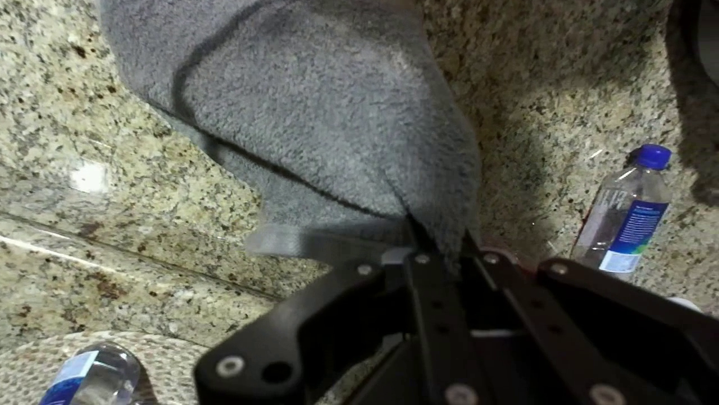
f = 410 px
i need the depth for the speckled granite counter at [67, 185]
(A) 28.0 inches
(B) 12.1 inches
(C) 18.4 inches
C
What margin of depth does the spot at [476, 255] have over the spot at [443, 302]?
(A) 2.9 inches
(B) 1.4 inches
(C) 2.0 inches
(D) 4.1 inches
B
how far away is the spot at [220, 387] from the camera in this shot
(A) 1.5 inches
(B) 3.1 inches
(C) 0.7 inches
B
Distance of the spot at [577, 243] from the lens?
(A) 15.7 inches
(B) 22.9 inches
B
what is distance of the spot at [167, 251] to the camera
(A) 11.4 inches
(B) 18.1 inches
B
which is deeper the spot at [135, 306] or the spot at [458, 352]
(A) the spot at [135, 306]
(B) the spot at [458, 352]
A
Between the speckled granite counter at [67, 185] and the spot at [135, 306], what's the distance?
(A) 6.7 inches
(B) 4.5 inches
A
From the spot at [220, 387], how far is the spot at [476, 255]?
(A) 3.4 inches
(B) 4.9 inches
A
